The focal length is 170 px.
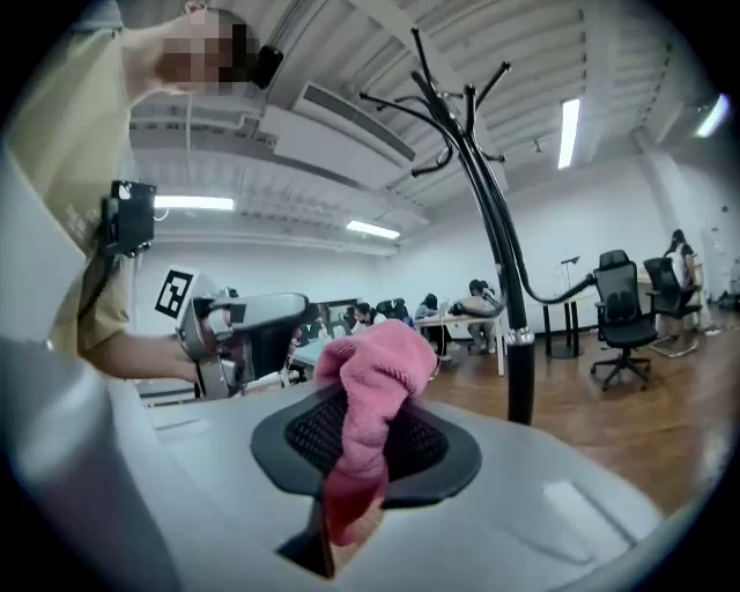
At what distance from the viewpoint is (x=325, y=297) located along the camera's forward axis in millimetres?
3788

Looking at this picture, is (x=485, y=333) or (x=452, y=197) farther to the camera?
(x=452, y=197)

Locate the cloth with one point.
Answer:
(369,393)

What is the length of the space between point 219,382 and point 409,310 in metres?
4.205

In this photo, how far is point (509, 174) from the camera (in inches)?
89.64

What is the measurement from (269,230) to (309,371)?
7.344ft

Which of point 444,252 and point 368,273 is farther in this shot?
point 368,273

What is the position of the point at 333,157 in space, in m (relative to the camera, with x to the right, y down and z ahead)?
(-0.386, -1.353, 1.531)

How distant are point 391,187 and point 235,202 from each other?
8.196 feet

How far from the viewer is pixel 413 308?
4091 millimetres

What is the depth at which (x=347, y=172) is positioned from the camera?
179.2 centimetres

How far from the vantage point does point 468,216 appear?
2.968 meters

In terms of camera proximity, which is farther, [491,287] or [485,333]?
[491,287]

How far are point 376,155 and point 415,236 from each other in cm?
250.5

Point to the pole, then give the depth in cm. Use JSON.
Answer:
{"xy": [512, 346], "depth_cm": 23.6}

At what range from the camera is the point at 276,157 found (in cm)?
145.0

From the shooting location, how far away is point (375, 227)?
9.235ft

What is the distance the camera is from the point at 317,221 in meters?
3.323

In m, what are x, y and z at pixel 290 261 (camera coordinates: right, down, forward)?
(-1.639, -0.545, 3.351)
